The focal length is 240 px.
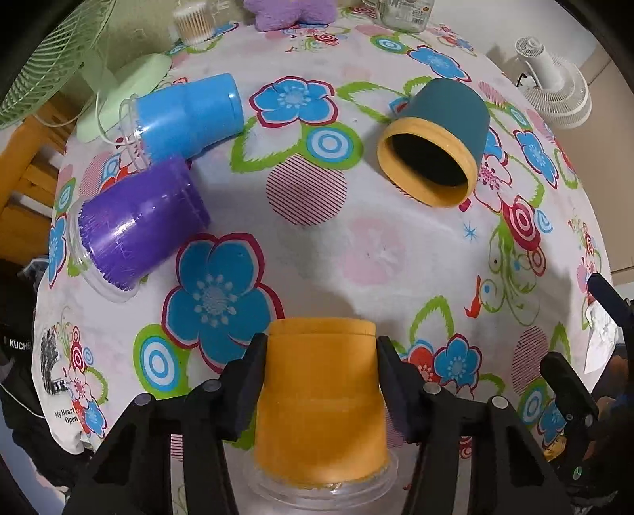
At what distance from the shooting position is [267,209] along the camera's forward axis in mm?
153

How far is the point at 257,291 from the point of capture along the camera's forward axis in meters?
0.146

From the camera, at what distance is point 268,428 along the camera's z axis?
0.088 meters

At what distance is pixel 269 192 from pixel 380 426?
0.498 feet

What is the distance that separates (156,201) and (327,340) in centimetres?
10.8

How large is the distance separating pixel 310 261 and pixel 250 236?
0.139 feet

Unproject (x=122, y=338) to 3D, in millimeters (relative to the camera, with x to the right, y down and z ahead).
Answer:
(-151, 48, 137)

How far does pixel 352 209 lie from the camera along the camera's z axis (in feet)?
0.506

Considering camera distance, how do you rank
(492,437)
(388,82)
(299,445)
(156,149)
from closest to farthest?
(492,437) → (299,445) → (156,149) → (388,82)

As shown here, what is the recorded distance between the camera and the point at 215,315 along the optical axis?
0.469 ft

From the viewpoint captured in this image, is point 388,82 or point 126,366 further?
point 388,82

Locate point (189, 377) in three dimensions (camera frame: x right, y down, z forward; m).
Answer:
(-0.086, 0.067, 0.136)

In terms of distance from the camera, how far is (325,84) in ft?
0.575

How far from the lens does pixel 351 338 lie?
95 millimetres

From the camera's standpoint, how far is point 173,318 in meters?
0.142

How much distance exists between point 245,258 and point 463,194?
144mm

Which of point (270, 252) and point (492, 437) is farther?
point (270, 252)

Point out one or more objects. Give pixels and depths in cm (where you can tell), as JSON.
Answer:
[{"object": "orange cup", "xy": [321, 404], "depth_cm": 8.5}, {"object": "purple cup", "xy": [135, 230], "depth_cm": 9.7}, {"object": "flowered tablecloth", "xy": [357, 246], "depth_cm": 15.1}, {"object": "blue cup", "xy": [186, 115], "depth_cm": 11.1}, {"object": "wooden chair", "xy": [20, 166]}]
